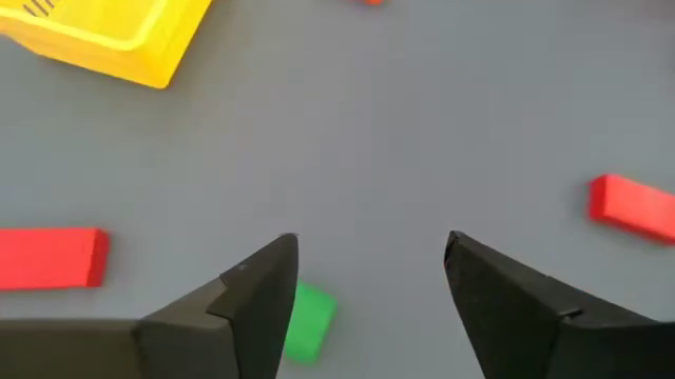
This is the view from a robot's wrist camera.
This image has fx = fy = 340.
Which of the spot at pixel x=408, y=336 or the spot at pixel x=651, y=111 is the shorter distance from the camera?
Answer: The spot at pixel x=408, y=336.
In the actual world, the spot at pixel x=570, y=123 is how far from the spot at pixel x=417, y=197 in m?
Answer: 0.143 m.
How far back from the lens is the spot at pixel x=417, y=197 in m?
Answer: 0.233 m.
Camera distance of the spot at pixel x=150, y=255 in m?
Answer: 0.204 m.
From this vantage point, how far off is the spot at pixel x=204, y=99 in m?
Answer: 0.239 m.
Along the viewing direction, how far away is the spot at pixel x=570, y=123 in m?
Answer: 0.264 m.
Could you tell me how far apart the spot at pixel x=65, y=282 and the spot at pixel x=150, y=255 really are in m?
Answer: 0.042 m.
